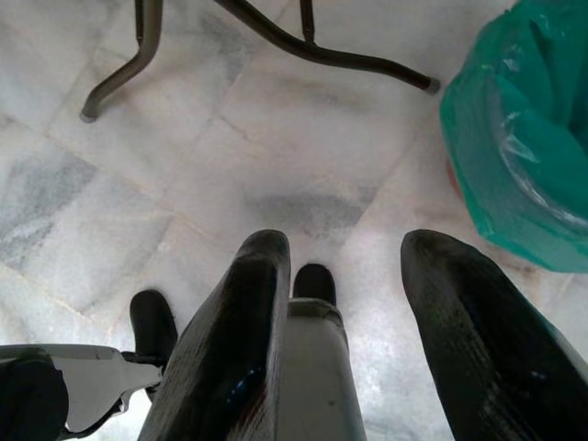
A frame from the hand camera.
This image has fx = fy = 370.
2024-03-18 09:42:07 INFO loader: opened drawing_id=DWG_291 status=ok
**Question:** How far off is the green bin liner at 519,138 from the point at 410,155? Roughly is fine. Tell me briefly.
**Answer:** Approximately 28 cm.

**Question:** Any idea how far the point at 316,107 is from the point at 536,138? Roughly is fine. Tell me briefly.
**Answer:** Looks like 38 cm.

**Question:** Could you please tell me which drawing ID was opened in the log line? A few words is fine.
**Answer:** Drawing ID DWG_291

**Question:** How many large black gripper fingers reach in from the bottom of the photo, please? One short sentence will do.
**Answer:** There are two large black gripper fingers.

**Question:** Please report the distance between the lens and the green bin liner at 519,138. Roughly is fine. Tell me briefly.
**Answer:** The depth is 35 cm.

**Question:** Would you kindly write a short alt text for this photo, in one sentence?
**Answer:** A gripper's black fingers reach over a pale marble-look floor, near dark metal legs and a green plastic bag.

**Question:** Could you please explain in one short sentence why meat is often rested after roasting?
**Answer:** Resting helps the meat keep more of its juices when it is sliced.

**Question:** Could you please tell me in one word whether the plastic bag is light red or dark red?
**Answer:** Green

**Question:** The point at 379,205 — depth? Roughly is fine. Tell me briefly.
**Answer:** I'd say 63 cm.

